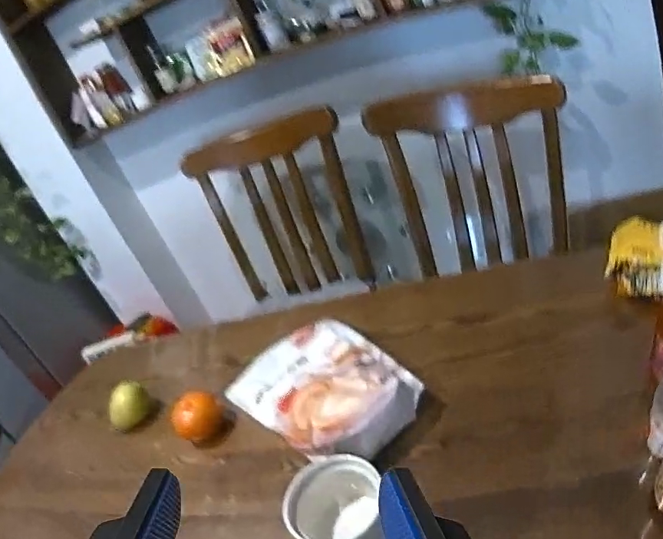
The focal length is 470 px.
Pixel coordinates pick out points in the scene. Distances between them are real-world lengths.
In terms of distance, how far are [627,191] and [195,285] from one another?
5.185ft

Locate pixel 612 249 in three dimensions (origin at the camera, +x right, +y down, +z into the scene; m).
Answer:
(0.358, -0.041, 0.529)

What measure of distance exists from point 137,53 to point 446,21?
81.6 cm

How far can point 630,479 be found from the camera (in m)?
0.322

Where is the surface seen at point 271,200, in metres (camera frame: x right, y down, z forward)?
(-0.171, -0.201, 1.357)

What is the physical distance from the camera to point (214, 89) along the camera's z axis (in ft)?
4.297

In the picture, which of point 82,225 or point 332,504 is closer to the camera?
point 332,504

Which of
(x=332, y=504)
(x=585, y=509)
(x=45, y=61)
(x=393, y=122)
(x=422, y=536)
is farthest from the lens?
(x=45, y=61)

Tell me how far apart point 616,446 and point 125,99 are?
56.12 inches

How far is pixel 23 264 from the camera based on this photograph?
127.7cm

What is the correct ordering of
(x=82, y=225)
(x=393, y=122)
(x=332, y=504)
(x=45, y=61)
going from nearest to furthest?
(x=332, y=504) < (x=393, y=122) < (x=45, y=61) < (x=82, y=225)

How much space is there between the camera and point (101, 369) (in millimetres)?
742

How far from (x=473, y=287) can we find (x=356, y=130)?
878mm

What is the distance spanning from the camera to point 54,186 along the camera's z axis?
1.322 metres

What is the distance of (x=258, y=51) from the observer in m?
1.100

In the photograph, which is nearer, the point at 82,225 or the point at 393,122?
the point at 393,122

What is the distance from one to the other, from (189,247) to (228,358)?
108.4 cm

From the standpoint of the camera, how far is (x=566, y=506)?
0.326 m

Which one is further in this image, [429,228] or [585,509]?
[429,228]

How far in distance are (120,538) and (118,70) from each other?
1.504 metres

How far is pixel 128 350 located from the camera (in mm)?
758

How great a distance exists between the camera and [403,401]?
16.94 inches

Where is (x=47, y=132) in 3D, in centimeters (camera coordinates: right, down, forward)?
(-83.6, -45.7, 121.5)
